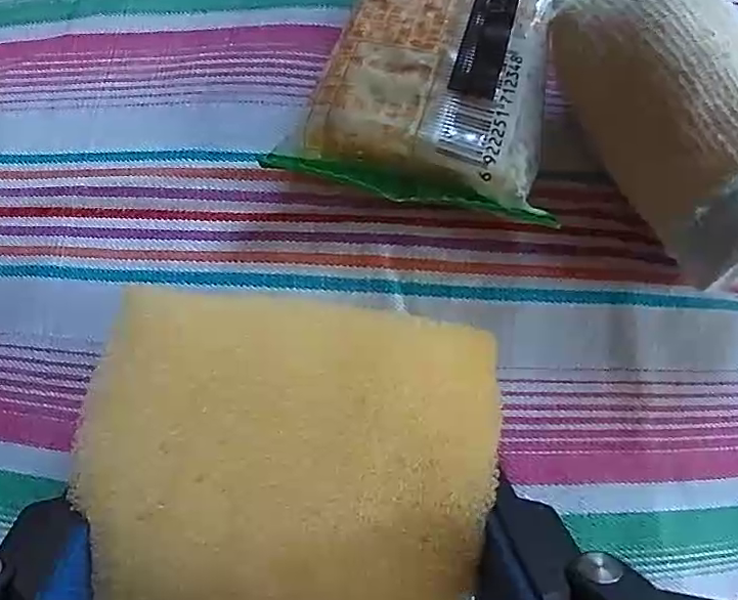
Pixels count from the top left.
1. Is the separation between the snack packet at (443, 52) and the camera under 30 centimetres?
Yes
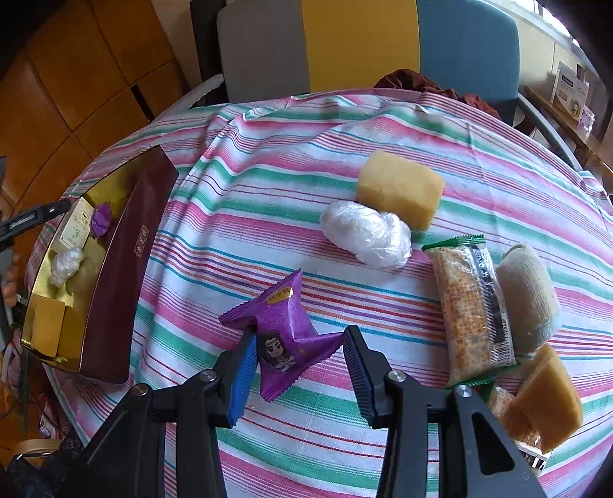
2. Is the separation between the box at (127, 269) and the camera under 40 centimetres?
Yes
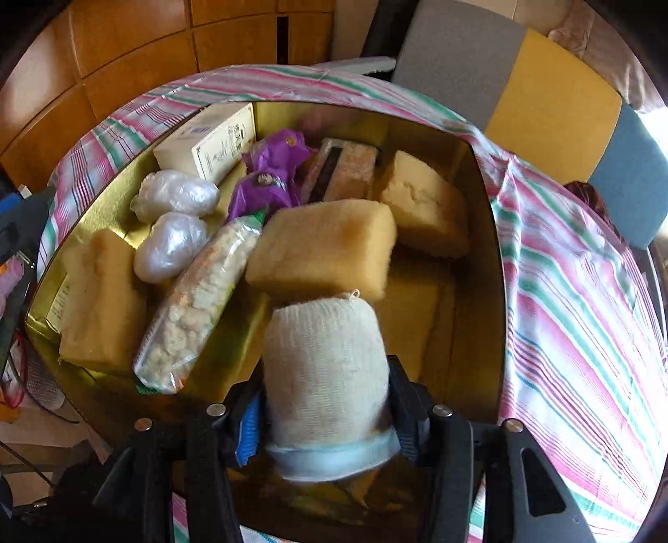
3. Is the separation between the white box at (209, 142) and the camera under 36 centimetres?
Yes
